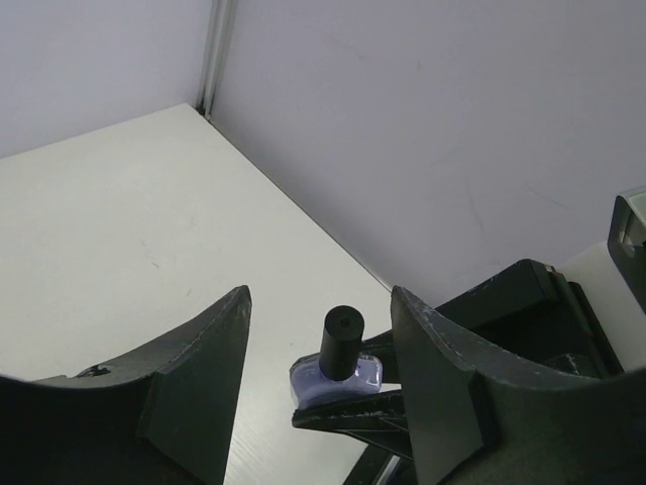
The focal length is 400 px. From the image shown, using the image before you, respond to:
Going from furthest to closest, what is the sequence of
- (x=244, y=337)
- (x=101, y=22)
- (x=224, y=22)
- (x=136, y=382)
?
1. (x=224, y=22)
2. (x=101, y=22)
3. (x=244, y=337)
4. (x=136, y=382)

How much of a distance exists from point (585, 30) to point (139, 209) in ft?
2.169

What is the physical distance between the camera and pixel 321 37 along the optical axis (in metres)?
0.641

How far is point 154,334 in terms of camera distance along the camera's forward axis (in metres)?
0.550

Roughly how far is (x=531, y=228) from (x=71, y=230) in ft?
2.245

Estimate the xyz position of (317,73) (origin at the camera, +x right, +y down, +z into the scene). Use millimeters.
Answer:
(-14, -300, 676)

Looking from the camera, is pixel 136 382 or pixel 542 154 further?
pixel 542 154

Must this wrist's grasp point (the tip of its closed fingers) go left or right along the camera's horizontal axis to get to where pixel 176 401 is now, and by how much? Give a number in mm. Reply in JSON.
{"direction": "left", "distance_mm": 27}

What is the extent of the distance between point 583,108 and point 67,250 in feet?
2.343

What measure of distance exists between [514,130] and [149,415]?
579 mm

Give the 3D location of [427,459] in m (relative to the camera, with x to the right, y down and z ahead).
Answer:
(0.025, 0.052, 0.098)

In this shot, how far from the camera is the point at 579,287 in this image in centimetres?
17.1

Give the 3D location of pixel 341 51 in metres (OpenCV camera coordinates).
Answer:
(0.026, -0.316, 0.631)

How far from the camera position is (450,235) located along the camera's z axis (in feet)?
2.199

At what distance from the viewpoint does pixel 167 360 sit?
8.0 cm

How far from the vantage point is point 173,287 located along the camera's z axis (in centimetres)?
59.9

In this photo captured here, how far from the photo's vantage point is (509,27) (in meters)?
0.483

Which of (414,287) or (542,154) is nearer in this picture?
(542,154)

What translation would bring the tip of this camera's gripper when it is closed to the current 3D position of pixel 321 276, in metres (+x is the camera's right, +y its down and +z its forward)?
(-0.006, 0.032, 0.562)

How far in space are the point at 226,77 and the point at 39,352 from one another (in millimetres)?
597

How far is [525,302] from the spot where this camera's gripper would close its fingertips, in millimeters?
88

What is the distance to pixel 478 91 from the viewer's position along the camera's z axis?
21.15 inches

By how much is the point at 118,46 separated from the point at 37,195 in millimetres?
265

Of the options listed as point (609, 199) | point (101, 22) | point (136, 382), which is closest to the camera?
point (136, 382)

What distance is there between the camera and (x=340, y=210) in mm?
791

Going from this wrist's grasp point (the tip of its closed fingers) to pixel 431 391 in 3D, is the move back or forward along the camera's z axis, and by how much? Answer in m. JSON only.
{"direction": "back", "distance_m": 0.056}

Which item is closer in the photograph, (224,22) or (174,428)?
(174,428)
